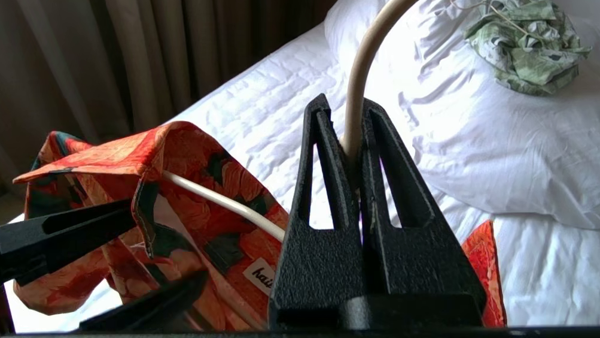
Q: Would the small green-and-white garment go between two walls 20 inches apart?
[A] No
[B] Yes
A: [B]
